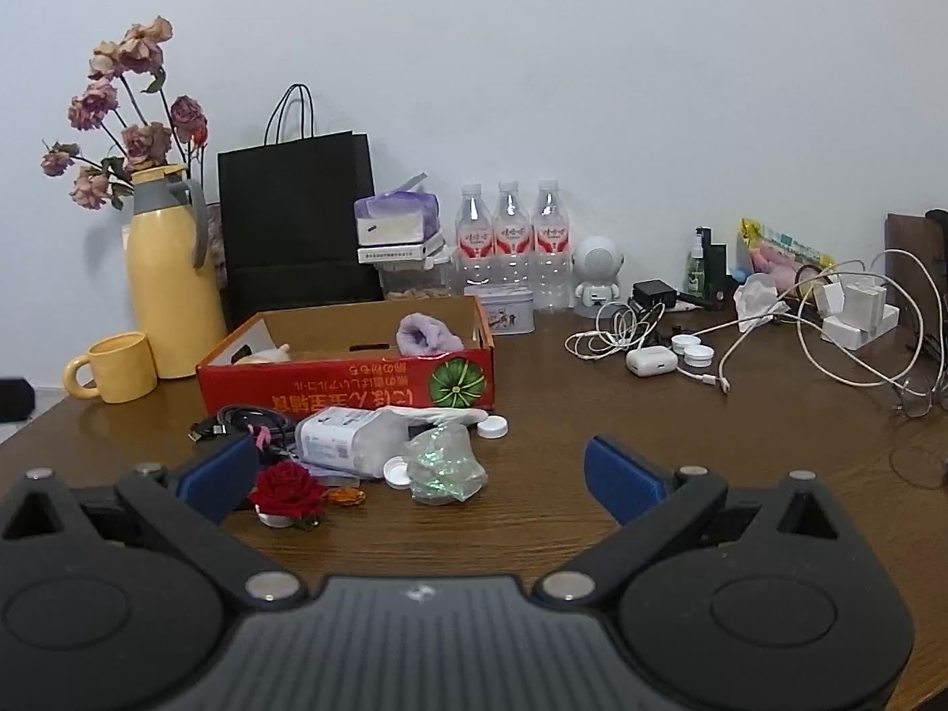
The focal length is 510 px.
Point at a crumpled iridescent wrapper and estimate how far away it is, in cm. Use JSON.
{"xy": [441, 460], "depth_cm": 35.3}
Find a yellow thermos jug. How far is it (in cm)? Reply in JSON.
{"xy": [168, 271], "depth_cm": 63.0}
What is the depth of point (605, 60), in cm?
71.8
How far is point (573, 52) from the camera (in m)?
0.72
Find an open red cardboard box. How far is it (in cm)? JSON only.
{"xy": [347, 383], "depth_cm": 51.0}
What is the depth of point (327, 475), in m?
0.41
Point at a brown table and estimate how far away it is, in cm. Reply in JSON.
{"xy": [630, 423], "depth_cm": 45.4}
